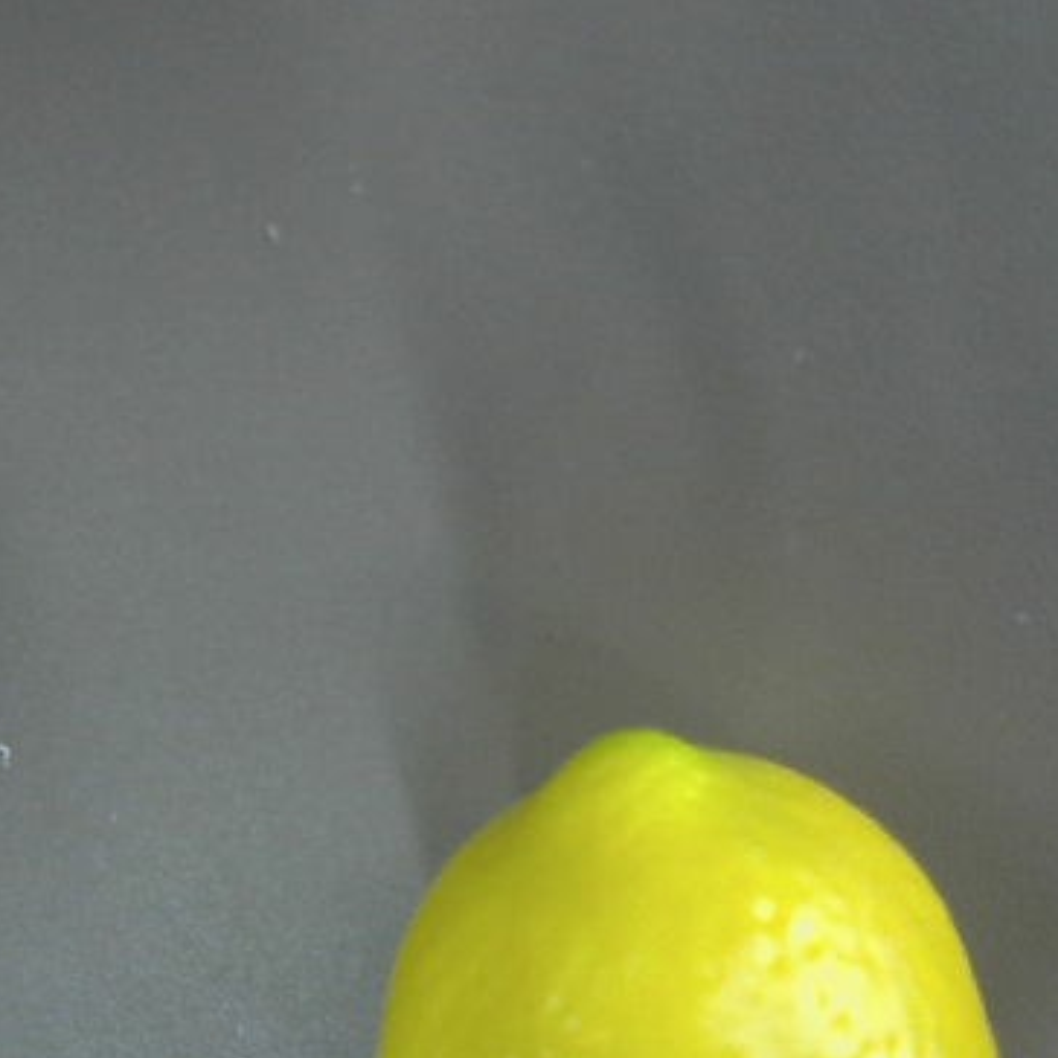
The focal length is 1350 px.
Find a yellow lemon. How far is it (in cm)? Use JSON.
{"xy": [684, 1004], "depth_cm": 12.4}
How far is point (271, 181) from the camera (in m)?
0.159
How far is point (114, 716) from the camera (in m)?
0.176
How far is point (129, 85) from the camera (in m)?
0.159
